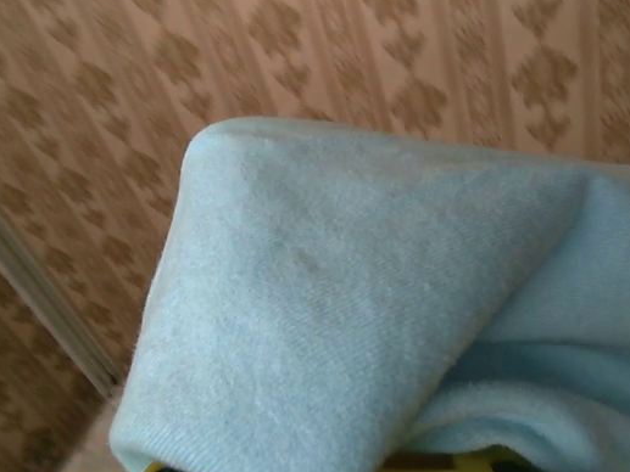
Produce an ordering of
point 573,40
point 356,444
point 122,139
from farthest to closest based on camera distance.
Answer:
point 122,139 > point 573,40 > point 356,444

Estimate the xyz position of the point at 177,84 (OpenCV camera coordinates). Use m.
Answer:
(-0.183, -0.202, 0.635)

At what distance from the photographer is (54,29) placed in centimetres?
63.4

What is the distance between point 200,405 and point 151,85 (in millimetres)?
660

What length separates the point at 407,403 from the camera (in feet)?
0.20

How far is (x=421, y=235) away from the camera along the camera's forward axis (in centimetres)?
7.1

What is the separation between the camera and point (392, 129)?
0.60 metres

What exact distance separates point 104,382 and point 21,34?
2.370 ft

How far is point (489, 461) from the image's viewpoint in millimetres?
63

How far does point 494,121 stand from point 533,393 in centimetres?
54.5

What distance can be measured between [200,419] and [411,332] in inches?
1.14

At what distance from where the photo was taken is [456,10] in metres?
0.50

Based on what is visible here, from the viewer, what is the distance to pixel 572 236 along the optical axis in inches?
3.02

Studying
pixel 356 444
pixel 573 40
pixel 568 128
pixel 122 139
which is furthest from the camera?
pixel 122 139

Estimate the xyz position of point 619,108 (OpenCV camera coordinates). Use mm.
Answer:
(342, -143, 516)

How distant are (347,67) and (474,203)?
531 mm

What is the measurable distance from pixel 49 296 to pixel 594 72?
0.98m

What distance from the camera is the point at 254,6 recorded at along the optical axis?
1.818ft

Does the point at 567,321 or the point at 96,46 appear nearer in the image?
the point at 567,321

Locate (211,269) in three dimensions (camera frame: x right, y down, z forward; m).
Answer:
(-0.015, 0.005, 0.072)

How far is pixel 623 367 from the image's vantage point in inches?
3.26

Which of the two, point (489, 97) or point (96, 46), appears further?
point (96, 46)

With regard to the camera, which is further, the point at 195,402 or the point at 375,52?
the point at 375,52
